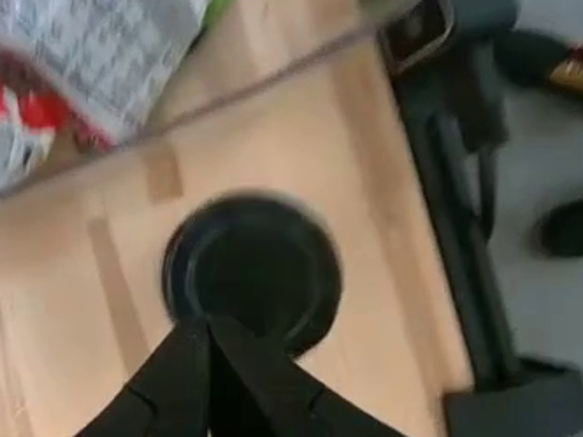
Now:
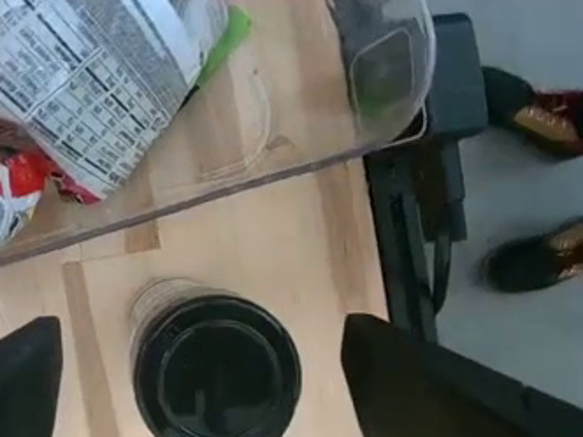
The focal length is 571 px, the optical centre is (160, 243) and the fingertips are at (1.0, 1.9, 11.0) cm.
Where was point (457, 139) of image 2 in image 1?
[486, 45]
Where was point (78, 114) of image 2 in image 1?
[83, 40]
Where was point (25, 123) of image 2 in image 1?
[30, 52]
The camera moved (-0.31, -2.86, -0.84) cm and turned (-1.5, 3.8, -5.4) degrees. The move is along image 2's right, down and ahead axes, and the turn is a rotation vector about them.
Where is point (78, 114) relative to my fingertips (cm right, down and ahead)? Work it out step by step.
Match in image 1: (83, 40)
Lens distortion: small
Corrected for the turn = (83, 40) rotated by (1.5, -3.8, 5.4) degrees = (64, 13)
Parallax in y = 13 - 114 = -101 px
Pixels from centre = 13 - 243 = -230 px
Depth = (focal length × move down - pixels from centre × move ahead) / parallax = (571 × (-2.86) - (-230) × (-0.84)) / (-101) = (-1633.06 - 193.2) / (-101) = -1826.26 / (-101) = 18.1 cm
Right of the camera = (x - centre x) × depth / focal length = (78 - 160) × 18.1 / 571 = -2.6 cm
Down from the camera = (y - centre y) × depth / focal length = (114 - 243) × 18.1 / 571 = -4.1 cm
Offset = (right, down, depth) - fingertips = (-2.6, -4.1, 18.1) - (1.0, 1.9, 11.0) = (-3.6, -6.0, 7.1) cm
Would the fingertips close on that exact spot? no
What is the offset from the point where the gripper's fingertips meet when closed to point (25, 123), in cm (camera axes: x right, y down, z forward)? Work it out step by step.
Match in image 1: (30, 52)
Lens distortion: small
Corrected for the turn = (30, 52) rotated by (1.5, -3.8, 5.4) degrees = (8, 18)
Parallax in y = 18 - 123 = -105 px
Pixels from centre = 18 - 243 = -225 px
Depth = (focal length × move down - pixels from centre × move ahead) / parallax = (571 × (-2.86) - (-225) × (-0.84)) / (-105) = (-1633.06 - 189) / (-105) = -1822.06 / (-105) = 17.4 cm
Right of the camera = (x - centre x) × depth / focal length = (25 - 160) × 17.4 / 571 = -4.1 cm
Down from the camera = (y - centre y) × depth / focal length = (123 - 243) × 17.4 / 571 = -3.7 cm
Offset = (right, down, depth) - fingertips = (-4.1, -3.7, 17.4) - (1.0, 1.9, 11.0) = (-5.1, -5.6, 6.4) cm
Would the fingertips close on that exact spot? no
